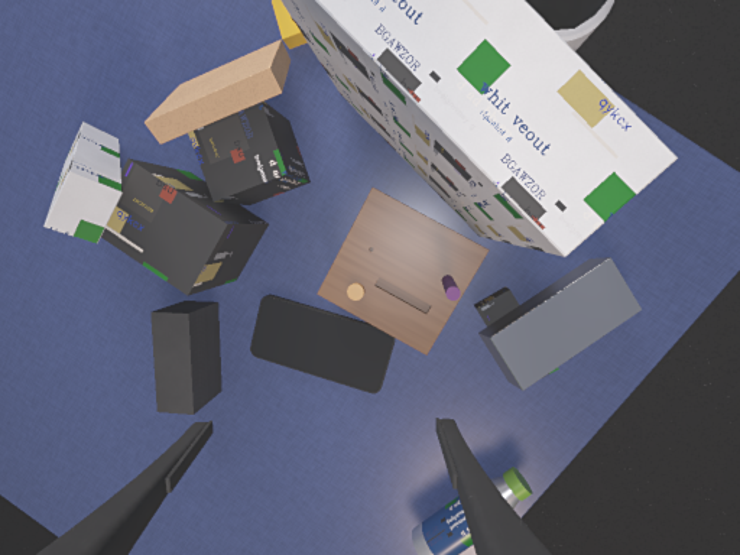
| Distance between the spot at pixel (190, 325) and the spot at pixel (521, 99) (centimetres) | 36.6 centimeters |
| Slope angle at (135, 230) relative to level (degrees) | 0 deg |
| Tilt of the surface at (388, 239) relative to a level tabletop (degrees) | 0 deg |
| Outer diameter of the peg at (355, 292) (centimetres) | 1.5 centimeters |
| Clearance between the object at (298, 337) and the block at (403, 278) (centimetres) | 1.4 centimeters |
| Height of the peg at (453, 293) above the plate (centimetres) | 6.7 centimeters |
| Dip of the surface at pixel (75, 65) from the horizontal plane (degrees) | 0 deg |
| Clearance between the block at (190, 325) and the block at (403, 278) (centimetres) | 13.7 centimeters |
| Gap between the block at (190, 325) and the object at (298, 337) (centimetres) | 3.9 centimeters |
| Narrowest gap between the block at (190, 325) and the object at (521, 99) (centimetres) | 25.9 centimeters |
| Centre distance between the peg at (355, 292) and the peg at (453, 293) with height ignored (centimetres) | 8.2 centimeters |
